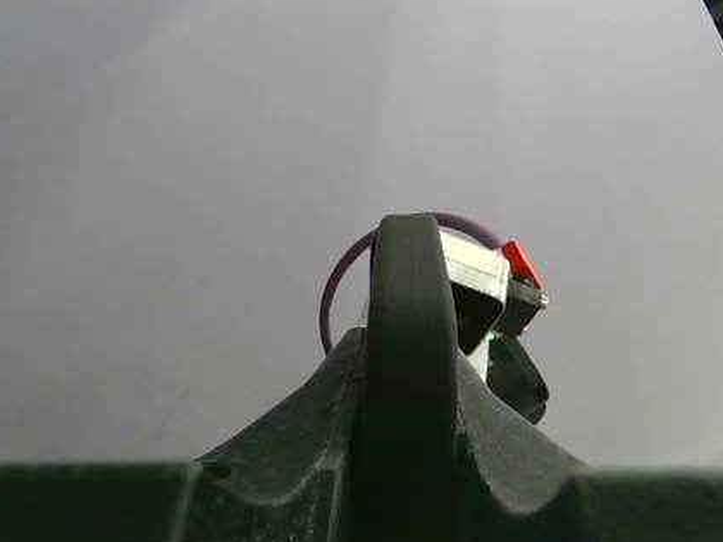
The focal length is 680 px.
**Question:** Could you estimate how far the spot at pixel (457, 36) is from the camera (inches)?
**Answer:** around 28.9 in

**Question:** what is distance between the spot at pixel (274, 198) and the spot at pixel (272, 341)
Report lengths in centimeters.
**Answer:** around 15.5 cm

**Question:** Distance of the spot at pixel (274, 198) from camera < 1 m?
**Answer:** yep

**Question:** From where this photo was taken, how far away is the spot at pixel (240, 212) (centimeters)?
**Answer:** around 73.6 cm

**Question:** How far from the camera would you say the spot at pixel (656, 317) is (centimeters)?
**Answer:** around 77.4 cm

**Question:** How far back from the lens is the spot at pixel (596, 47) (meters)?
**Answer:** around 0.738 m

